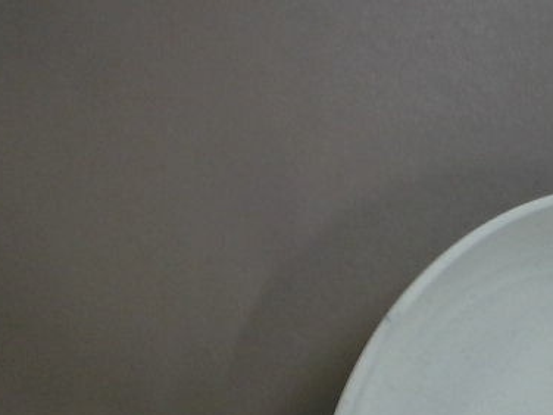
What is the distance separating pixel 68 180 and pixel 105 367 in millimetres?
54

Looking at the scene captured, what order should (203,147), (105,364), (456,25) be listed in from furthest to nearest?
(456,25) > (203,147) > (105,364)

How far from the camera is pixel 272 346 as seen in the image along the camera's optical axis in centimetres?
19.5

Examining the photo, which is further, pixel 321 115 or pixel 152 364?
pixel 321 115

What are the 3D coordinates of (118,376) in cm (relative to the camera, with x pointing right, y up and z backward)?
(-4.3, -4.6, -18.5)

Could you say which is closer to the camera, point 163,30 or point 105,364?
point 105,364

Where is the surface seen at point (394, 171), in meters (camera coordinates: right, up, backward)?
(0.037, 0.011, -0.216)

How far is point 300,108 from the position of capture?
0.21 meters

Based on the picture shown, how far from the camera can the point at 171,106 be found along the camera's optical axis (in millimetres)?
207

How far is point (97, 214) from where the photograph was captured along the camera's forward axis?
195mm

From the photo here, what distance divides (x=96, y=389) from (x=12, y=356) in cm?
2.4

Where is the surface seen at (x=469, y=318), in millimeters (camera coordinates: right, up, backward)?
(53, -31, -189)

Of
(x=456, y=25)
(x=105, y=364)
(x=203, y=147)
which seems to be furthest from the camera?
(x=456, y=25)

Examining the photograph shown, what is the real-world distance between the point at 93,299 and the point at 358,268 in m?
0.08

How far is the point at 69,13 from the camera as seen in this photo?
208 millimetres

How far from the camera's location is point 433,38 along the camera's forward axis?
231mm

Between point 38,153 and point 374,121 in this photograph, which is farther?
point 374,121

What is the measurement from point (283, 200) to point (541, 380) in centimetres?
9.2

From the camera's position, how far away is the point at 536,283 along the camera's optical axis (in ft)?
0.65

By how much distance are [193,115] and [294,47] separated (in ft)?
0.13

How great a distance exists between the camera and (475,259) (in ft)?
0.60

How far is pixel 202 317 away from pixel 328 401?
0.04m

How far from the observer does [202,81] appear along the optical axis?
0.21 meters
